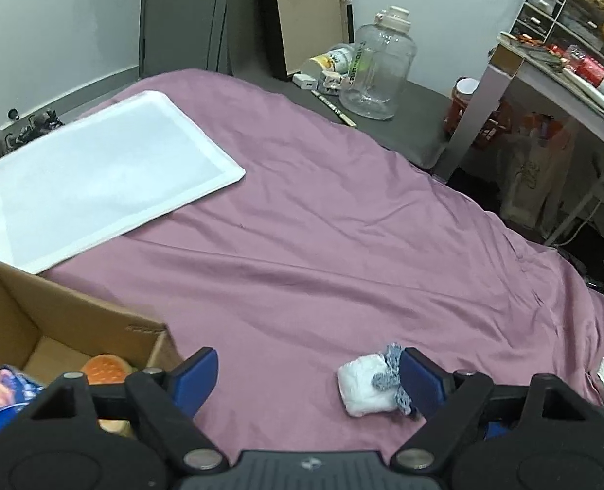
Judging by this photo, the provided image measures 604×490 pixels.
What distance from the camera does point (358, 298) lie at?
33.2 centimetres

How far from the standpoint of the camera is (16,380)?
0.625 feet

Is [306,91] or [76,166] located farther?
[306,91]

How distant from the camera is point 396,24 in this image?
554 millimetres

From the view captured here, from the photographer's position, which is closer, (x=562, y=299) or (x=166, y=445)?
(x=166, y=445)

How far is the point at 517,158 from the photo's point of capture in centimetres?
71.2

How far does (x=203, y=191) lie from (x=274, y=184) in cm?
8.6

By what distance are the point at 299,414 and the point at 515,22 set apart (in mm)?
800

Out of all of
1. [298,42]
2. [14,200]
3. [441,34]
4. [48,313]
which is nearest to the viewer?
[48,313]

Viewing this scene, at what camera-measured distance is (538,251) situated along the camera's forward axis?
45.2cm

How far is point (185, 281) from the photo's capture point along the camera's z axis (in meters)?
0.31

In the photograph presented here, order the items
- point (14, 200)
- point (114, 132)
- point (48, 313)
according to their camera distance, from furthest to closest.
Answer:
point (114, 132) → point (14, 200) → point (48, 313)

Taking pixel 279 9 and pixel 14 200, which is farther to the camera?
pixel 279 9

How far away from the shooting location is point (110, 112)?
46.3cm

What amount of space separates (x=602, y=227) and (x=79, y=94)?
1947mm

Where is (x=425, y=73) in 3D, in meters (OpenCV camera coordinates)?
(0.336, -0.481, 0.881)

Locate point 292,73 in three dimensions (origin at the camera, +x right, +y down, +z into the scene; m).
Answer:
(-0.023, -0.374, 0.723)

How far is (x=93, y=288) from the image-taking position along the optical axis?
0.927 ft

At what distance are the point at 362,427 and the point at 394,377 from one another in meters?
0.05

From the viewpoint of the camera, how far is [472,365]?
30.9 cm

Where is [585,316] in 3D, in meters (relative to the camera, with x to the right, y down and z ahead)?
(0.372, 0.087, 0.360)

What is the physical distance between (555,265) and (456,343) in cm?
25.6

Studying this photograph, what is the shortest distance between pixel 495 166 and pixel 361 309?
761 millimetres
